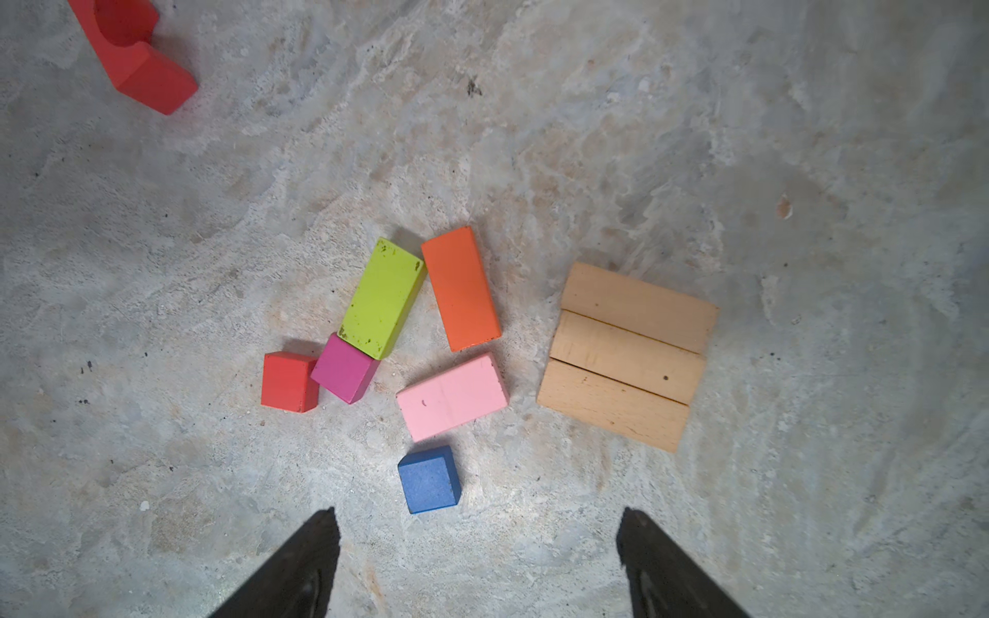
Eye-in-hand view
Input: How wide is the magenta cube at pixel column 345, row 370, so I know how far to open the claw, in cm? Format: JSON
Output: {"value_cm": 3.3}
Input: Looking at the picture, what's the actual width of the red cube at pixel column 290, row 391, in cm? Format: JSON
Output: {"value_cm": 3.3}
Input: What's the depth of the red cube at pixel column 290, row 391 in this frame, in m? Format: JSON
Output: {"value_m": 0.211}
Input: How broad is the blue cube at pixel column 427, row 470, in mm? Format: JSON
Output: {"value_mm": 32}
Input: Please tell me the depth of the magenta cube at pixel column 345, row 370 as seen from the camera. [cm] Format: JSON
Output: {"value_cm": 20.4}
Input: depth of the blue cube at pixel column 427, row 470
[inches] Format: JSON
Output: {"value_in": 7.9}
